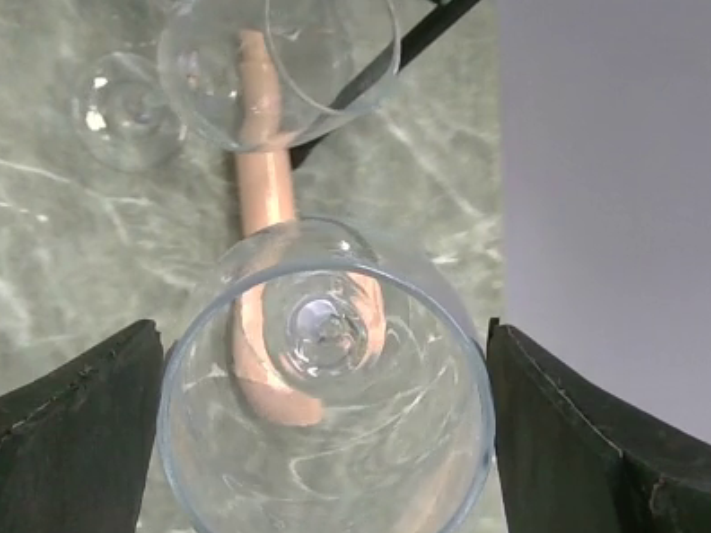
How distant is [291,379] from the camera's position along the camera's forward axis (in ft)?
0.525

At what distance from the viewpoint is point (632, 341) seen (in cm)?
54.0

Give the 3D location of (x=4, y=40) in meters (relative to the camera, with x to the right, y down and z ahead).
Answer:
(-0.182, -0.117, 0.359)

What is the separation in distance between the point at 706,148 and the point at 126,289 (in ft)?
1.309

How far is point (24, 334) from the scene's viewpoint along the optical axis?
369 mm

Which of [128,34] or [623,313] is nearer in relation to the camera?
[128,34]

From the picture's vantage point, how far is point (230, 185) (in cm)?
44.5

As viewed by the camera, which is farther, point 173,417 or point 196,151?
point 196,151

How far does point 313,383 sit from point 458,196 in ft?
1.430

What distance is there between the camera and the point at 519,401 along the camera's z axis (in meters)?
0.115

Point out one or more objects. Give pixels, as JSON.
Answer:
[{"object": "clear wine glass", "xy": [327, 489]}]

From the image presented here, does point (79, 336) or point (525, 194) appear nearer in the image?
point (79, 336)

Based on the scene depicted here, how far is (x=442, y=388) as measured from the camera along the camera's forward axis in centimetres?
15.0

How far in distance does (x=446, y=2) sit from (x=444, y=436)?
0.274 m

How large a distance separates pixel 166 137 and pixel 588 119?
0.330 meters

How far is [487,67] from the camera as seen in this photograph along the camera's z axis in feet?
1.965

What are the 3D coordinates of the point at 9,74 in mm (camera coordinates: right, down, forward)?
(-180, -100, 361)

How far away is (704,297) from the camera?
49.9cm
